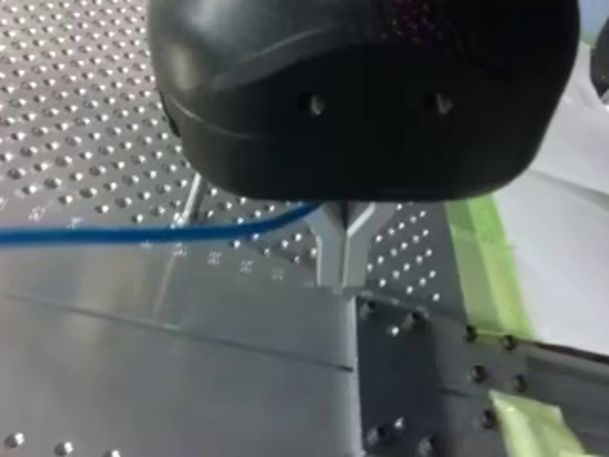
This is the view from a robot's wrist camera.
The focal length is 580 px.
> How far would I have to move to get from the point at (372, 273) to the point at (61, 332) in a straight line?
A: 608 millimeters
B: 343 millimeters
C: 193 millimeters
C
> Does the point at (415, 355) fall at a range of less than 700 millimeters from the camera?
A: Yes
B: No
A
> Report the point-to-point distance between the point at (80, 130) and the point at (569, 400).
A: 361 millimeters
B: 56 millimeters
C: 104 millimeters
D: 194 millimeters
A
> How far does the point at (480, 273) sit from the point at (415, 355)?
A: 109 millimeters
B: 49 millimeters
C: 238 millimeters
A
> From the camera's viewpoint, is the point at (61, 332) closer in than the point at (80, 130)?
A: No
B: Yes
B
